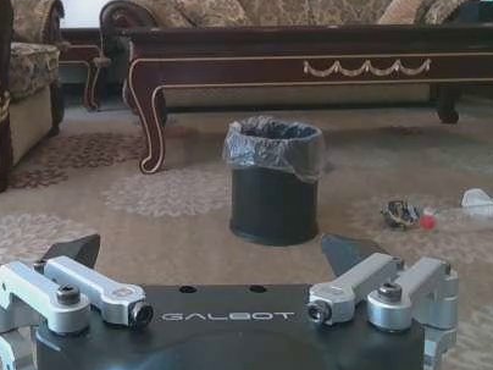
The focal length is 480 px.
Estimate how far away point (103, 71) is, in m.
3.043
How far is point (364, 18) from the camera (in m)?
3.285
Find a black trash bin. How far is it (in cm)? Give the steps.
Location: (273, 156)
Edges: (232, 181), (317, 181)
Size in pixels = 317 - 232 = 85 px
Actual size ≈ 20.7 cm
Distance from the camera = focal length × actual size / size in pixels = 480 × 20.7 / 85 = 116.9 cm
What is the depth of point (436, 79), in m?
1.634
